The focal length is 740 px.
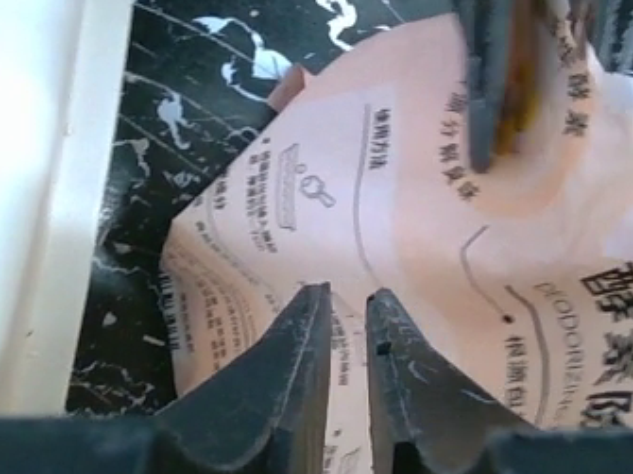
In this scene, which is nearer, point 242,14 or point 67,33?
point 67,33

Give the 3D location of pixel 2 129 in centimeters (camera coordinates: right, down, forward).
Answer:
(-6.3, -2.2, 15.1)

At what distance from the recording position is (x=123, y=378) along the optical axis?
281mm

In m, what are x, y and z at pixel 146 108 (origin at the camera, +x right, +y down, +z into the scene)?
(-0.065, -0.050, 0.287)

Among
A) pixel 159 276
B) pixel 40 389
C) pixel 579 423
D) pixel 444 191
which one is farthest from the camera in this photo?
pixel 159 276

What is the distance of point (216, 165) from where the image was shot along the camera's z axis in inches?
11.78

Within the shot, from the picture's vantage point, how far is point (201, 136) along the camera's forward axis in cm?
29.7

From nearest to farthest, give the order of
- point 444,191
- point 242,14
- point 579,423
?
1. point 579,423
2. point 444,191
3. point 242,14

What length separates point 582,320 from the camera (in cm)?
13.7

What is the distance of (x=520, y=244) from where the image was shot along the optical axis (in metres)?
0.145

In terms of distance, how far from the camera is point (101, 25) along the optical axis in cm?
19.5

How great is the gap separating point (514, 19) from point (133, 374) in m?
0.197

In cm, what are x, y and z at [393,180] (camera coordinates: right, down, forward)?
(1.8, -1.3, 17.2)

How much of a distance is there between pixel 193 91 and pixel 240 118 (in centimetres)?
2.2

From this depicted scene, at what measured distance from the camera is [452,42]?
0.180m

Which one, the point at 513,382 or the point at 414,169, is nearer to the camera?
the point at 513,382

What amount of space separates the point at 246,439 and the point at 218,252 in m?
0.145

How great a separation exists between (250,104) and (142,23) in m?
0.053

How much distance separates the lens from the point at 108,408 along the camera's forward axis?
10.93 inches

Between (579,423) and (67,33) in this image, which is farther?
(67,33)

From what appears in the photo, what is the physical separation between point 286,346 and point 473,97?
0.219ft

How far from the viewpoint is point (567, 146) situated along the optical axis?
13.8cm

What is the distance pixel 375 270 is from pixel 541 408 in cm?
5.0
